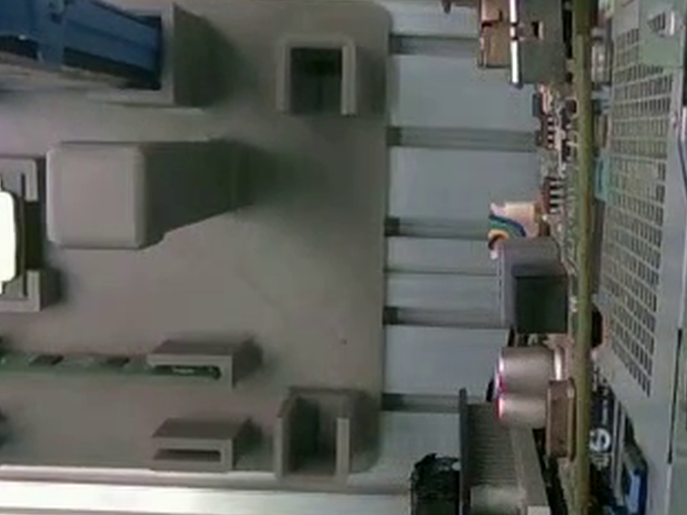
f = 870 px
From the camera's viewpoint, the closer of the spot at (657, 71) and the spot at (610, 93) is the spot at (657, 71).
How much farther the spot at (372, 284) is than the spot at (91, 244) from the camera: 13.4 centimeters.
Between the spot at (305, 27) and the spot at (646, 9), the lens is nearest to the spot at (646, 9).
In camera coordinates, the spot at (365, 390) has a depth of 39.1 centimeters.
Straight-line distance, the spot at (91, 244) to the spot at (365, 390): 17.3 centimeters.
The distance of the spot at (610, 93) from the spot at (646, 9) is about 10.5 centimeters.
